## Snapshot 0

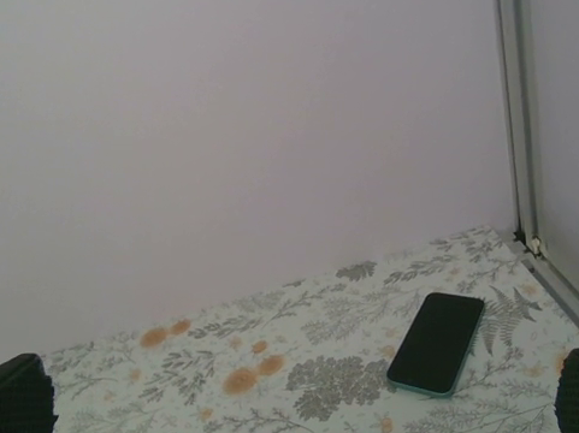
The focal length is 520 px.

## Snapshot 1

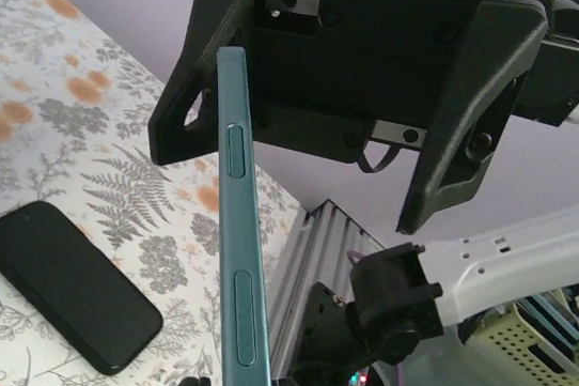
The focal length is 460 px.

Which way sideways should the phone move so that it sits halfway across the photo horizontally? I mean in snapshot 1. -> right
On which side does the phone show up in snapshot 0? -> right
